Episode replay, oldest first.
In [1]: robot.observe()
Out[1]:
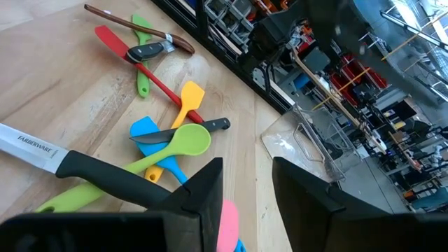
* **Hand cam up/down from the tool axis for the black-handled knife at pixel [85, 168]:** down
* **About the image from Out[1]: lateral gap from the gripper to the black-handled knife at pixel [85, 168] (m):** 0.128 to the left
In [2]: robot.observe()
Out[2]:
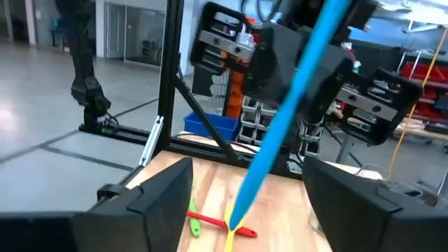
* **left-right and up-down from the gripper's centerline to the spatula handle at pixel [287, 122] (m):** 0.023 to the right; 0.016 up
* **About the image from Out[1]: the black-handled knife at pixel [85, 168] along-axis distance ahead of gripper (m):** 0.067
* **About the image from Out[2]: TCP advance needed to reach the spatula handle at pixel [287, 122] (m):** 0.019
